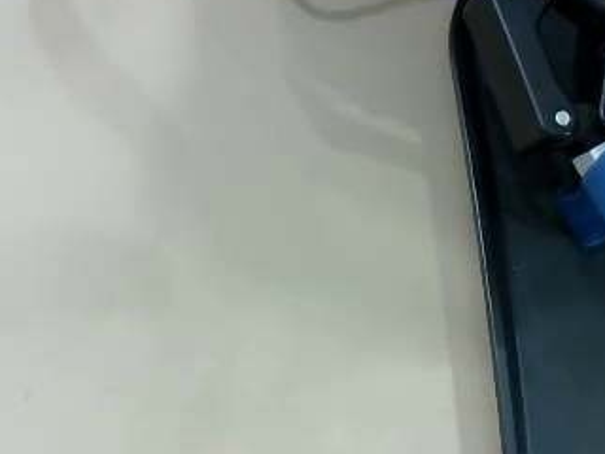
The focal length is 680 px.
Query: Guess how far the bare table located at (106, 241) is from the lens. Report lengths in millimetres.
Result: 258 millimetres
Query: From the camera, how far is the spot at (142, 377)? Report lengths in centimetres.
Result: 24.7 centimetres
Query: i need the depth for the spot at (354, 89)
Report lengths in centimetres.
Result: 28.0 centimetres
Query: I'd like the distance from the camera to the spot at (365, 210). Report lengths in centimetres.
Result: 26.8 centimetres
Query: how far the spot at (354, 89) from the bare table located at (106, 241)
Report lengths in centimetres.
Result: 11.7 centimetres
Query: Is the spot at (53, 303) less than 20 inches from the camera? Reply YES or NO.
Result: YES
